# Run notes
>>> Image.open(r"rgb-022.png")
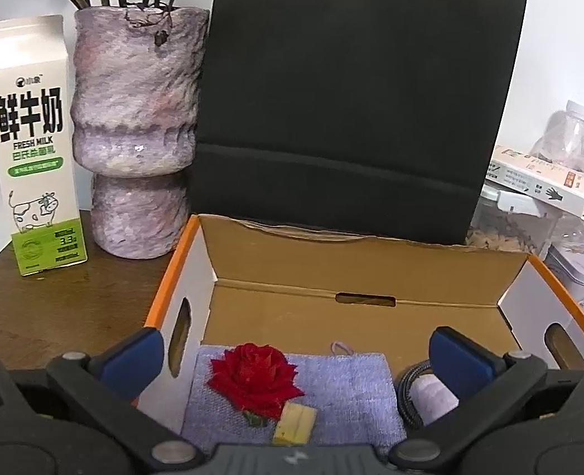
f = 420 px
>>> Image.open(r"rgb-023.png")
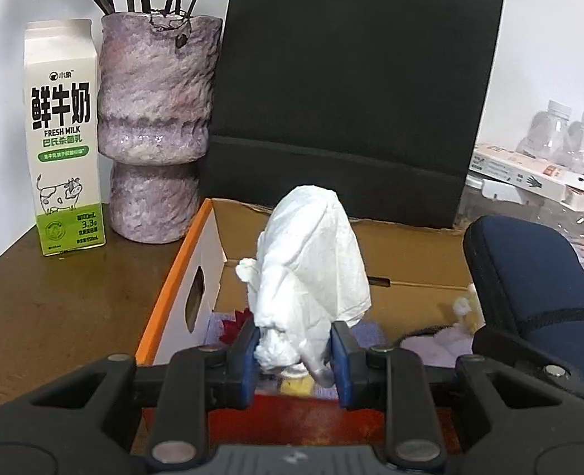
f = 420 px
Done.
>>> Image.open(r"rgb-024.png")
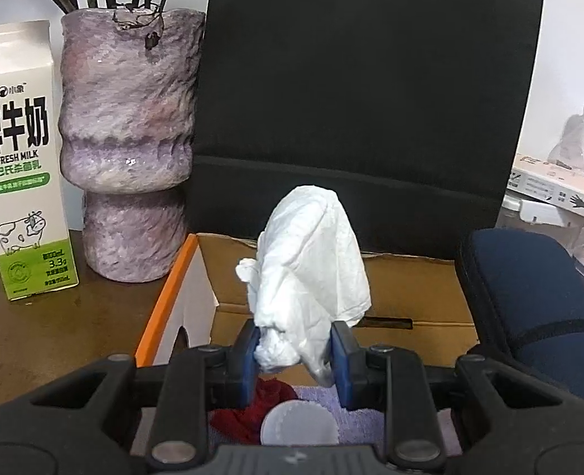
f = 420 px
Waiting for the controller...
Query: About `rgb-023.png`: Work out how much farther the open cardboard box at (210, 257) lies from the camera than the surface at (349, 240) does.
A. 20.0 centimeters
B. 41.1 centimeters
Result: A
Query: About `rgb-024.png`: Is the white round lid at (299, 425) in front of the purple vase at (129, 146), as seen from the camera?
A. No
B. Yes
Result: B
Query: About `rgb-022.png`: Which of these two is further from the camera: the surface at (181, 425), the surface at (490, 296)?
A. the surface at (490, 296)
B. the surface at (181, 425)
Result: A
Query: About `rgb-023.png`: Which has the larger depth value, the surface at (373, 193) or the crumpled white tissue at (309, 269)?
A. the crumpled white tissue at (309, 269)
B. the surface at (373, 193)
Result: B
